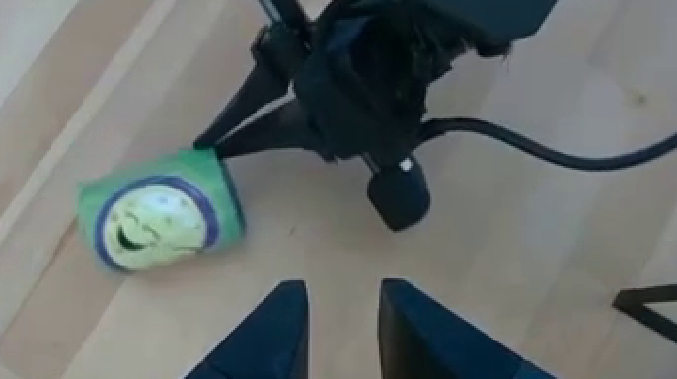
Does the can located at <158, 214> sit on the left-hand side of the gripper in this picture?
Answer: yes
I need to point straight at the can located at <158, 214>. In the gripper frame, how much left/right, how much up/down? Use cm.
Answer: 7.8 left; 7.6 down
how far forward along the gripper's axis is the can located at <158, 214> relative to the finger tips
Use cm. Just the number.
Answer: 23.7
